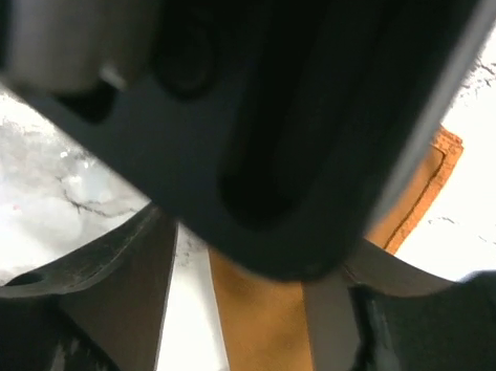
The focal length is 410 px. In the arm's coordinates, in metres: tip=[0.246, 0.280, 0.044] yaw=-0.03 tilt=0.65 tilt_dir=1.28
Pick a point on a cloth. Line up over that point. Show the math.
Cloth: at (262, 312)
Spot straight below the gripper: (222, 169)
Gap right in the picture: about 0.013 m
Gap up in the picture: about -0.059 m
Picture right, in the arm's axes = (cos(yaw), sin(yaw)) = (cos(-0.03), sin(-0.03)) = (1.000, -0.030)
Picture up, in the arm's axes = (-sin(yaw), cos(yaw)) = (0.030, 1.000)
Move = gap right * picture right + gap up * picture up = 0.013 * (1.000, -0.030) + (-0.059) * (0.030, 1.000) = (0.011, -0.059) m
Target = tip + move = (0.246, 0.280) + (0.011, -0.059) = (0.257, 0.221) m
Distance to move = sqrt(0.011^2 + (-0.059)^2) = 0.060 m
Lined up before moving (within 0.02 m)? 0.060 >= 0.02, so no
